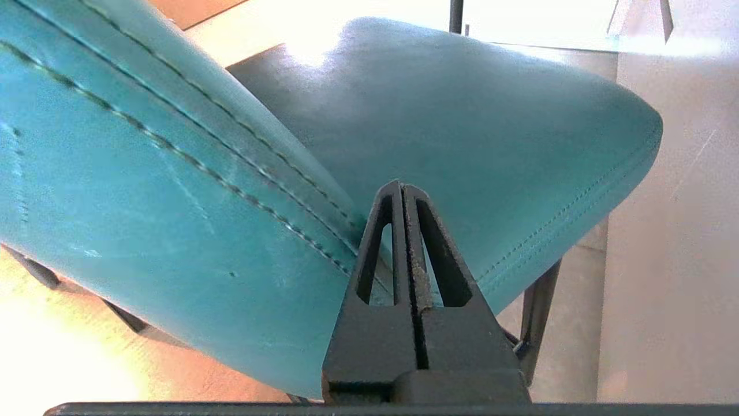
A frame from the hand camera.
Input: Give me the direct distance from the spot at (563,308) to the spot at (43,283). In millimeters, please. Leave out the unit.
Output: 1356
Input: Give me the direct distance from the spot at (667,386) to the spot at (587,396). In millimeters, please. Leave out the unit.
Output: 293
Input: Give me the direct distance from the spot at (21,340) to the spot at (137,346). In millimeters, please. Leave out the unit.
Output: 317
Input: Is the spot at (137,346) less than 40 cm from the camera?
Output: No.
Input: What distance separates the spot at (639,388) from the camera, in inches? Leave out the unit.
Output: 19.8
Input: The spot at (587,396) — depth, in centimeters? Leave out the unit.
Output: 68.0
